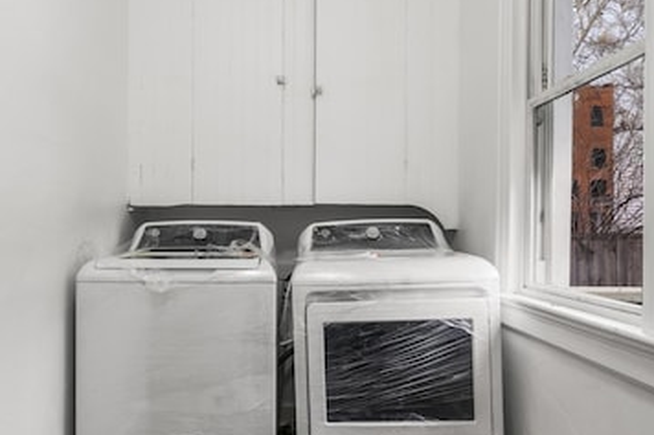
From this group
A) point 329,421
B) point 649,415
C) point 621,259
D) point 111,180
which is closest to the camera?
point 649,415

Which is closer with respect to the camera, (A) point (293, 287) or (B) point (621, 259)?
(B) point (621, 259)

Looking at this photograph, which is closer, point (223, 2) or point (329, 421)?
point (329, 421)

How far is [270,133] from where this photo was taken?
2328 mm

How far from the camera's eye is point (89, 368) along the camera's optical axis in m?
1.58

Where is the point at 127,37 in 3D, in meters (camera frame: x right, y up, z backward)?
(-0.89, 0.80, -2.25)

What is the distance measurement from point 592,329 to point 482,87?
1.12m

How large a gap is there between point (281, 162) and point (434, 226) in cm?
72

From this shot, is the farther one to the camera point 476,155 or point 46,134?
point 476,155

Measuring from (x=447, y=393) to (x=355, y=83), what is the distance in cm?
137

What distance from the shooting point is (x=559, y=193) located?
5.80 feet

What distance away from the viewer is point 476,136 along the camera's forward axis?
215 centimetres

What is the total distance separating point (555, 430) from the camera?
4.91ft

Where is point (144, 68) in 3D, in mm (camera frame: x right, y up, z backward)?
(-828, 666, -2269)

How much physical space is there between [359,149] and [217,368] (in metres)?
1.19

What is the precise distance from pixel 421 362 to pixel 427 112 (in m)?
1.17

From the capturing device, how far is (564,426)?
145cm

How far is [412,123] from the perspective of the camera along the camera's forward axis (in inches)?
93.3

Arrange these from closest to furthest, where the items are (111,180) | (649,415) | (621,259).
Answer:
(649,415) < (621,259) < (111,180)

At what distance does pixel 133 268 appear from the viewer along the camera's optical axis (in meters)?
1.64

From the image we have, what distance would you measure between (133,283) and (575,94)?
148cm

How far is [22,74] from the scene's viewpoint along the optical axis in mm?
1321

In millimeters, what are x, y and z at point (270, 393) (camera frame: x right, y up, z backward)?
(-186, -567, -1633)
